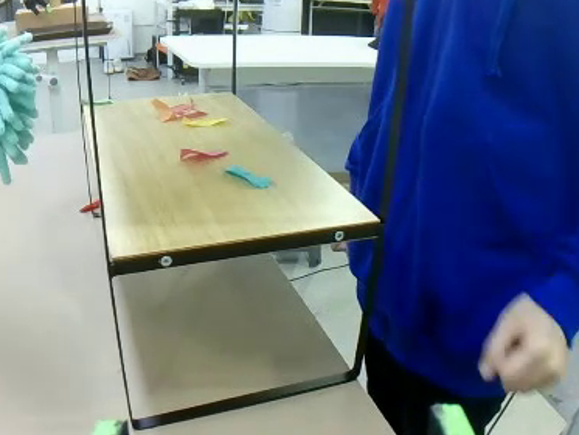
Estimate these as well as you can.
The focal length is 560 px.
Prompt: What distance is the person at (567, 112) from the camera at?
Response: 43.4 cm or so.

Prompt: Report the depth value at the spot at pixel (402, 232).
Response: Roughly 58.9 cm from the viewpoint.

Prompt: Estimate how far from the lens the spot at pixel (204, 19) is.
Response: About 562.0 cm.

Prompt: what depth is the spot at pixel (480, 111) at
Response: I'd say 47.6 cm.

Prompt: How far is the person at (567, 112) away from the spot at pixel (480, 111)?
Response: The distance is about 7.9 cm.

